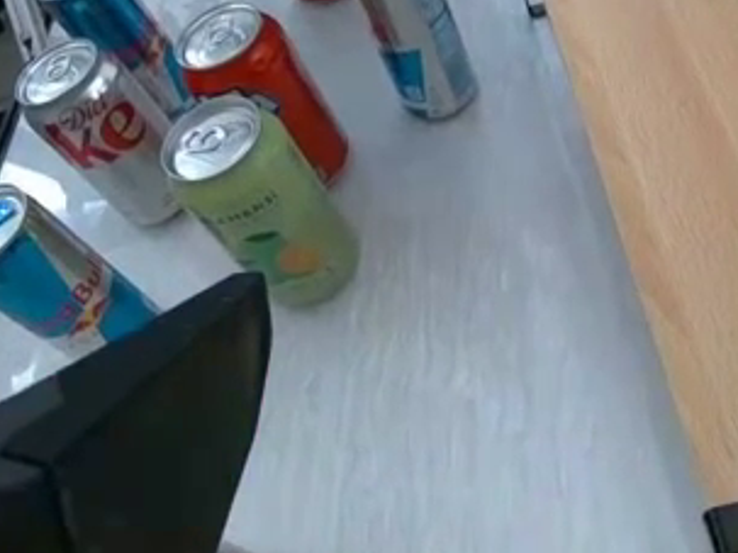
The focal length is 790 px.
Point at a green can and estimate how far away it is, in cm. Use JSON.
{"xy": [247, 186], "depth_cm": 38.9}
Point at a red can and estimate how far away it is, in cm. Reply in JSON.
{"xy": [237, 52], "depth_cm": 43.3}
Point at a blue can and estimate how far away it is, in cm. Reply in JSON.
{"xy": [3, 247], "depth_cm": 37.5}
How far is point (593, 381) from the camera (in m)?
0.399
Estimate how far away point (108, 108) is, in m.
0.472
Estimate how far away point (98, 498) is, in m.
0.066
